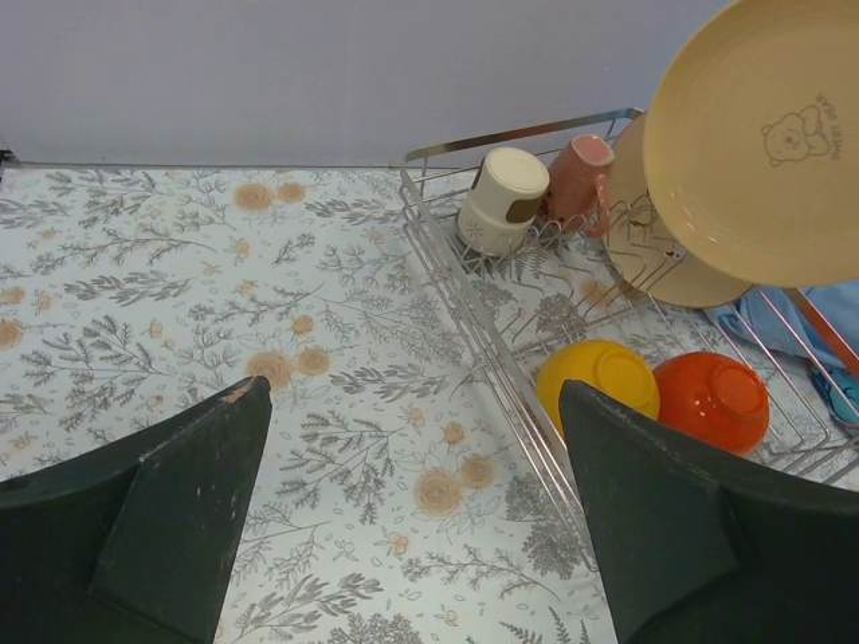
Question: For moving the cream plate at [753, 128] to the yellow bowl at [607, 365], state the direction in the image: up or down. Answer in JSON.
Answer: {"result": "down"}

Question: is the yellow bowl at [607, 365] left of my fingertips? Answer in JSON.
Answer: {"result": false}

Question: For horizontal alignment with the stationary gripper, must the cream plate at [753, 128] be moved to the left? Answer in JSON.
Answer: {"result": true}

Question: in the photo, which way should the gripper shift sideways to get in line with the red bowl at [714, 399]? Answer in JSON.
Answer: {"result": "right"}

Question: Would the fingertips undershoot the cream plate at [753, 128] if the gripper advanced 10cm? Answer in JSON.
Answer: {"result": true}

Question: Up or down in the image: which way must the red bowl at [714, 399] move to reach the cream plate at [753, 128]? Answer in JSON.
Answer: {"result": "up"}

